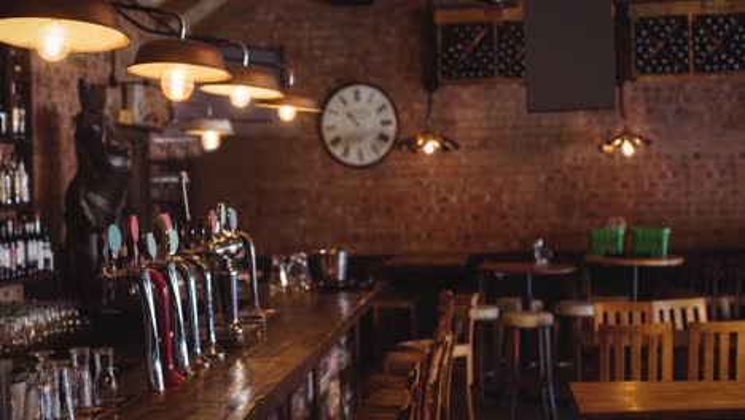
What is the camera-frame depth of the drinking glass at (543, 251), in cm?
771.7
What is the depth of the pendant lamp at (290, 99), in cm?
472.3
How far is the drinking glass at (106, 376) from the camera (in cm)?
262.5
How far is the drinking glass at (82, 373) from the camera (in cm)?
246.7
